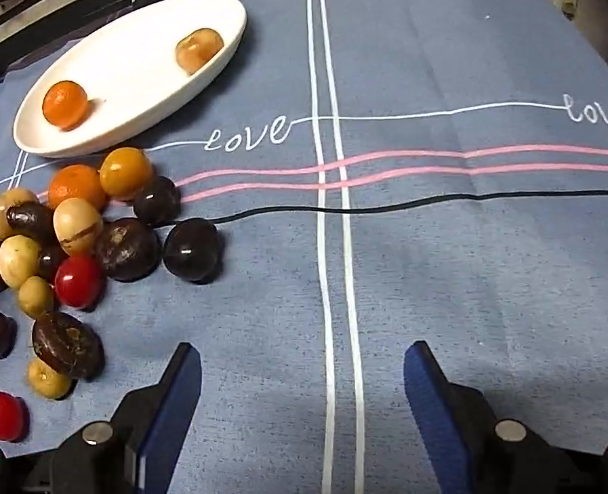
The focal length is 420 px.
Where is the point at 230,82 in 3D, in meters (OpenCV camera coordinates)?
(-0.061, -0.136, 0.322)

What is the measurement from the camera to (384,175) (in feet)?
0.755

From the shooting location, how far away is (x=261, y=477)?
16.1cm

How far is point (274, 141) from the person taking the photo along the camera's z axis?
271 millimetres

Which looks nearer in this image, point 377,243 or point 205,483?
point 205,483

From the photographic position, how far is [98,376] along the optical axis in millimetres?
204

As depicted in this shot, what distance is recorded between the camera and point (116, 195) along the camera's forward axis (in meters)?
0.264

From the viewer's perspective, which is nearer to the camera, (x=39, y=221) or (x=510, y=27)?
(x=39, y=221)

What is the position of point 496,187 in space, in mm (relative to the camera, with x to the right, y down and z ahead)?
(104, -32, 207)

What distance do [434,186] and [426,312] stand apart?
0.239ft

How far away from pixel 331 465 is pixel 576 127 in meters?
0.242

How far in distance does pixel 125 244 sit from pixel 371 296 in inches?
5.65

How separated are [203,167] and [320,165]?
8.3cm

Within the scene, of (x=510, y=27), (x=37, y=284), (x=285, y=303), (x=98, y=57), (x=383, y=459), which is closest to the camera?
(x=383, y=459)

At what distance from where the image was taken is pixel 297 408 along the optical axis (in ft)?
0.580

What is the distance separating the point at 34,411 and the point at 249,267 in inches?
6.33

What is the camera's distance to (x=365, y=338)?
0.609ft

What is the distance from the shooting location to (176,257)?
0.709 feet

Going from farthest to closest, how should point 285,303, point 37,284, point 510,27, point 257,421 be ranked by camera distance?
point 510,27 > point 37,284 > point 285,303 > point 257,421

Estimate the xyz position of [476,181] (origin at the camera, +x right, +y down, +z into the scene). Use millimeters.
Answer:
(94, -35, 211)

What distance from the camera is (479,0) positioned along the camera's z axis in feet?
1.027

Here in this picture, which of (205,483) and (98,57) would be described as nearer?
(205,483)

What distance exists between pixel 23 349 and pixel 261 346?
17.2 cm
